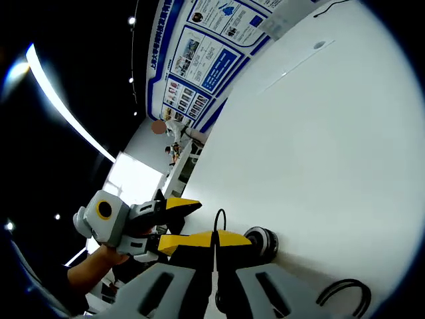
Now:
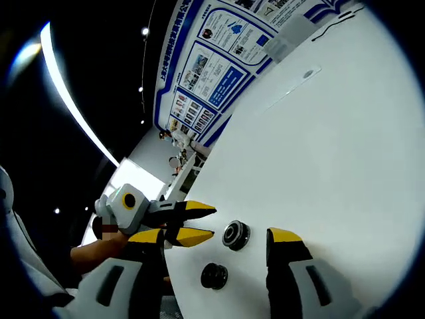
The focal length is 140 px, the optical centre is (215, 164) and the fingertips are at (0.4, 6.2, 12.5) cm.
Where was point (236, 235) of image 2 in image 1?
[262, 246]
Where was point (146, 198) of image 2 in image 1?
[124, 203]
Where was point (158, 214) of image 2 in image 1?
[139, 219]
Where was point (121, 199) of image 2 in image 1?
[96, 209]
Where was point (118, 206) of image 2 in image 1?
[94, 217]
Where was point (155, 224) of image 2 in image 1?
[137, 233]
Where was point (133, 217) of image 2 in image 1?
[112, 228]
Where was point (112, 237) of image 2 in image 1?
[99, 252]
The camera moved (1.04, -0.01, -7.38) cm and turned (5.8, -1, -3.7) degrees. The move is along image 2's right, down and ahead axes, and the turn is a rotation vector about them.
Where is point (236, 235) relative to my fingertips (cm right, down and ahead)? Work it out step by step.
Match in image 1: (262, 246)
Lens distortion: too large to triangulate
Depth by eye ≈ 16.8 cm
Right of the camera ≈ 2.8 cm
Down from the camera ≈ 9.4 cm
From the fingertips = (right, down, depth) - fingertips = (2.8, 9.4, 16.8) - (0.4, 6.2, 12.5) = (2.4, 3.2, 4.3) cm
Is that point where the fingertips would close? no
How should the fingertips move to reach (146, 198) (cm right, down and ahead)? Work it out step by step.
Match in image 1: (124, 203)
Lens distortion: too large to triangulate
Depth by eye ≈ 22.5 cm
Right of the camera ≈ -12.3 cm
Down from the camera ≈ 6.0 cm
From the fingertips = (right, down, depth) - fingertips = (-12.3, 6.0, 22.5) - (0.4, 6.2, 12.5) = (-12.7, -0.2, 10.0) cm
Is that point where the fingertips would close? no
